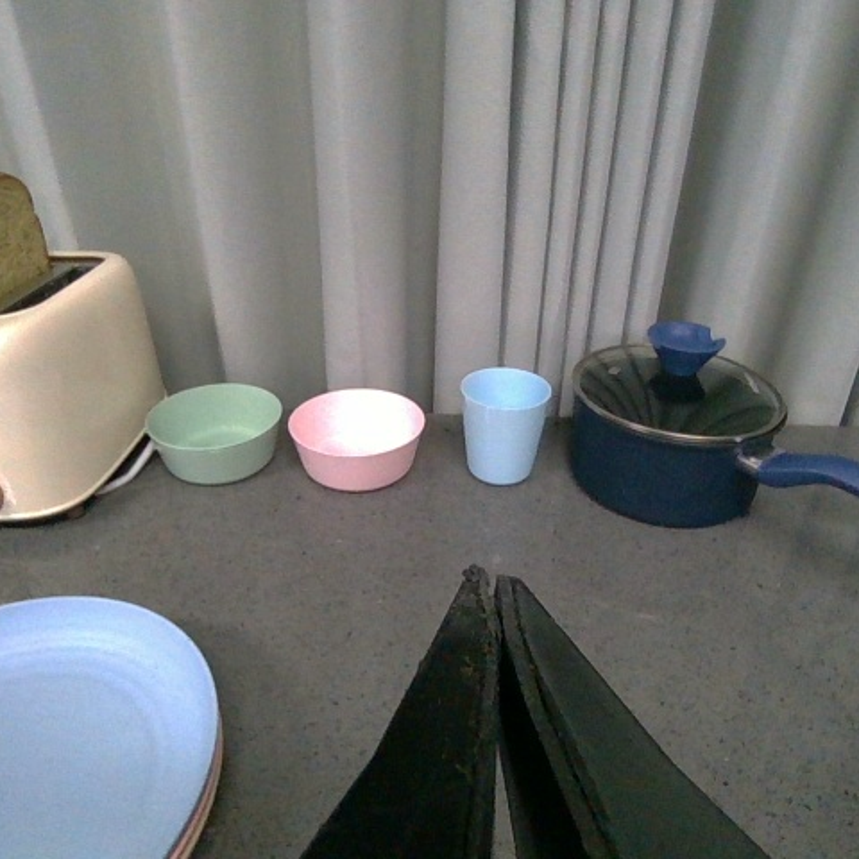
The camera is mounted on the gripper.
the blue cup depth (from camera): 22.6 inches
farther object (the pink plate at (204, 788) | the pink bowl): the pink bowl
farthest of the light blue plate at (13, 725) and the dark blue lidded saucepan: the dark blue lidded saucepan
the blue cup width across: 2.6 inches
